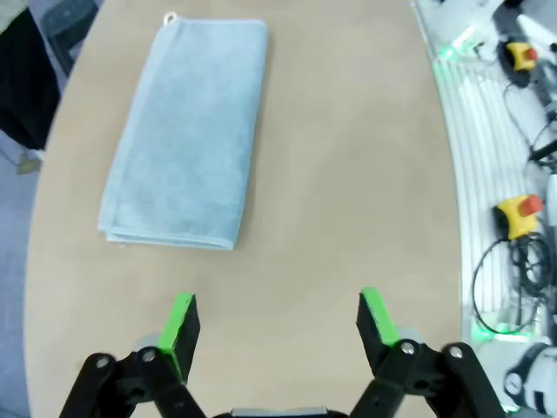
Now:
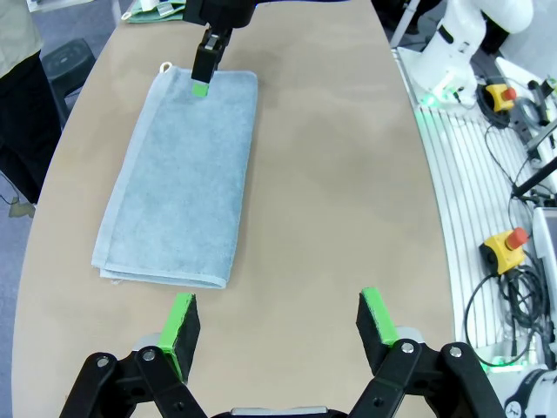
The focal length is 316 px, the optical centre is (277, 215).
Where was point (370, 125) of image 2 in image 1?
[386, 79]
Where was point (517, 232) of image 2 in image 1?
[531, 198]
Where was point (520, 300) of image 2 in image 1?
[528, 268]
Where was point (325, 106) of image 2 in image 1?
[338, 57]
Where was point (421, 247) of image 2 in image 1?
[434, 211]
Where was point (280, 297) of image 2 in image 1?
[288, 258]
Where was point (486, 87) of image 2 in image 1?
[507, 45]
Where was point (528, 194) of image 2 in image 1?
[545, 160]
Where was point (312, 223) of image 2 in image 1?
[322, 182]
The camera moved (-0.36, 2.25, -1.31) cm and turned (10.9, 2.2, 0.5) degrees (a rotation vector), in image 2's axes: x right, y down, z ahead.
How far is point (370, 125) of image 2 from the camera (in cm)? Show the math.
In image 1: (386, 79)
Lens distortion: too large to triangulate
Depth by eye ~ 49.1 cm
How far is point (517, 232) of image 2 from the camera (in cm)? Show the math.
In image 1: (531, 198)
Lens distortion: too large to triangulate
Depth by eye ~ 50.3 cm
